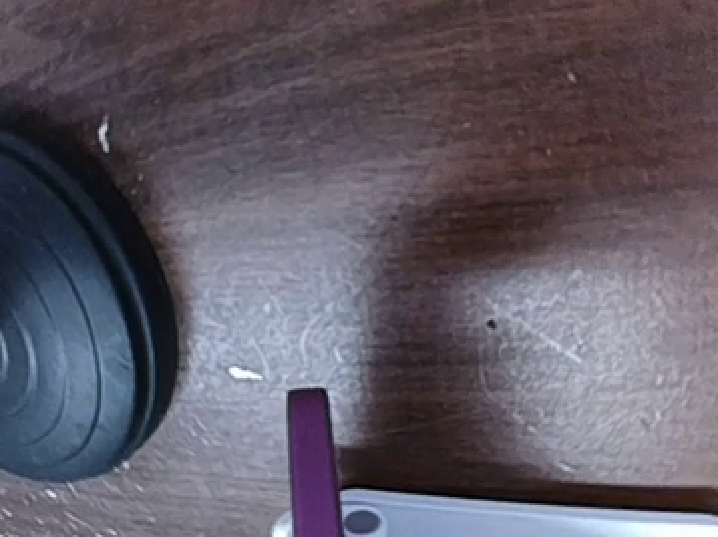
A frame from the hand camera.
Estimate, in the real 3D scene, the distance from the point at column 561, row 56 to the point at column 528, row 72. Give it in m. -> around 0.007 m
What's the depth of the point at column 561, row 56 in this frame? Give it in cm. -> around 12.1 cm
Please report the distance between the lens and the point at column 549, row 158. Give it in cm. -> around 12.8 cm
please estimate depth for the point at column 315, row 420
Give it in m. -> around 0.108 m
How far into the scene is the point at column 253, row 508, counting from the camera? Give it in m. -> around 0.183 m
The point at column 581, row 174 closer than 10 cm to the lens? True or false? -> false
